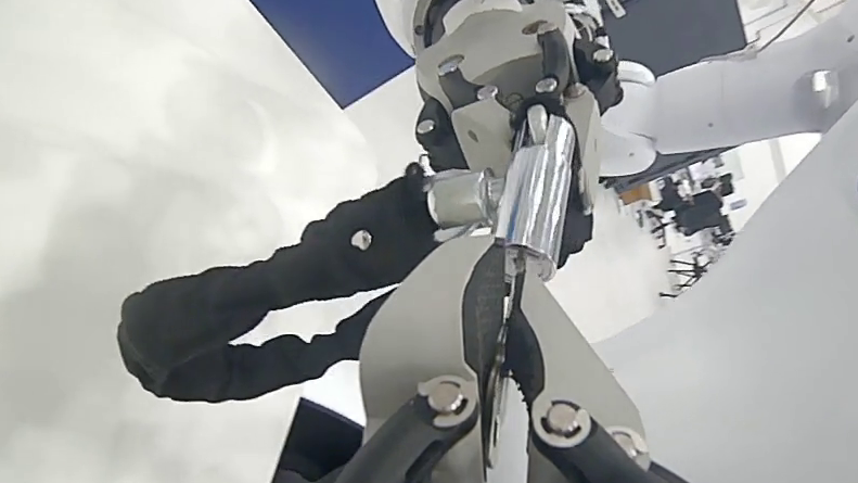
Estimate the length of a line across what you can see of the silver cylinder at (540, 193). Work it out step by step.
True size ≈ 1.8 cm
Endpoints: (503, 187), (567, 198)
Size in the image = √((567 − 503)² + (198 − 187)²) = 65 px
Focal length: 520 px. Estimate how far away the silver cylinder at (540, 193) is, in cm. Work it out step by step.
Distance from the camera = focal length × true size ÷ size in the image = 520 × 1.8 ÷ 65 = 14.4 cm
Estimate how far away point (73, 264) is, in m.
0.295
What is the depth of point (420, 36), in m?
0.271
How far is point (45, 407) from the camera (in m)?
0.259
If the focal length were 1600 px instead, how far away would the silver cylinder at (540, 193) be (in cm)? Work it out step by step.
Distance from the camera = focal length × true size ÷ size in the image = 1600 × 1.8 ÷ 65 = 44.3 cm
